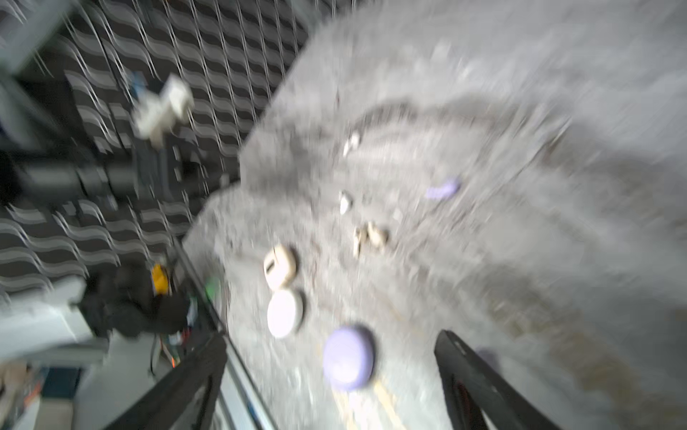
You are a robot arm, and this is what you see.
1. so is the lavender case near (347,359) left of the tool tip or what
nope
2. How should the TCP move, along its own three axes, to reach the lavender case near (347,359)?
right: 0.017 metres, then down: 0.126 metres, then forward: 0.076 metres
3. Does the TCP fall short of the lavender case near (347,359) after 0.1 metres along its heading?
nope
